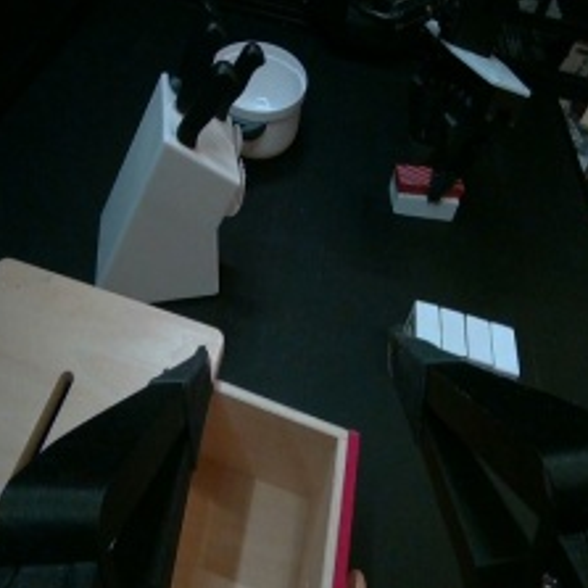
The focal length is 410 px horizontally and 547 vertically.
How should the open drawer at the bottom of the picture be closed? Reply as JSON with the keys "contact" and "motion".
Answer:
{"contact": "the outer face of the red front panel", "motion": "push gently and straight back toward the wooden cabinet"}
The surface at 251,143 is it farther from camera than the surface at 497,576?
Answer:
yes
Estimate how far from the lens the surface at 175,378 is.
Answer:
11.8 cm
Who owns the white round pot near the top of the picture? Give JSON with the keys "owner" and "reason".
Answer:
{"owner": null, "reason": "The photo does not show who the pot belongs to, so I can't tell."}
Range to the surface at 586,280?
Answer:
45.7 cm
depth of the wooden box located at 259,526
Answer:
27.4 cm
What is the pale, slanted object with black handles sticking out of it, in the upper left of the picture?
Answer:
A knife block
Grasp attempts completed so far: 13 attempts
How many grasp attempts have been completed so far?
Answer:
So far, 13 attempts have been completed.
